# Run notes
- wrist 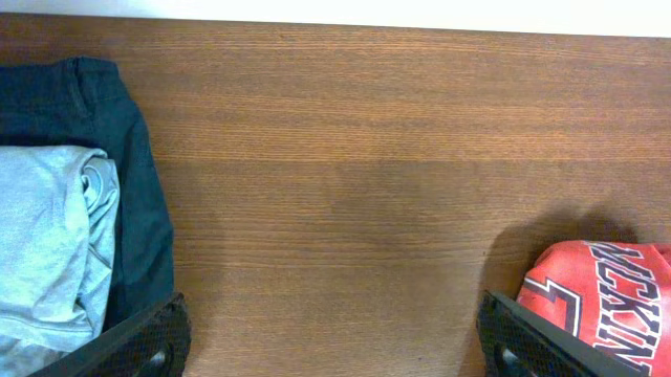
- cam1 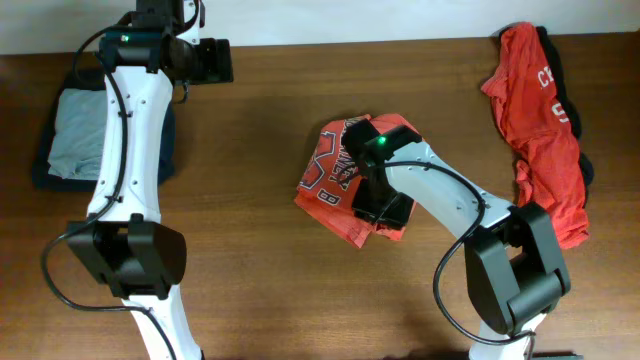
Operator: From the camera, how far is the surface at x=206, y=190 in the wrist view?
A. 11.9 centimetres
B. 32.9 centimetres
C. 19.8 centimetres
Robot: B. 32.9 centimetres
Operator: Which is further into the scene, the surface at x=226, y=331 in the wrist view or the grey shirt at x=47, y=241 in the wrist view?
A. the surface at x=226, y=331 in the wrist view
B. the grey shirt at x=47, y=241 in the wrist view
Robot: A. the surface at x=226, y=331 in the wrist view
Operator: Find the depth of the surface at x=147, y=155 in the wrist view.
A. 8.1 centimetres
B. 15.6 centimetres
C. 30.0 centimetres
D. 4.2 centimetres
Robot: C. 30.0 centimetres
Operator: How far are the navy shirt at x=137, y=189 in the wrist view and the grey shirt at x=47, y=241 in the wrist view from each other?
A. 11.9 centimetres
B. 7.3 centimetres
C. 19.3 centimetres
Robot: B. 7.3 centimetres
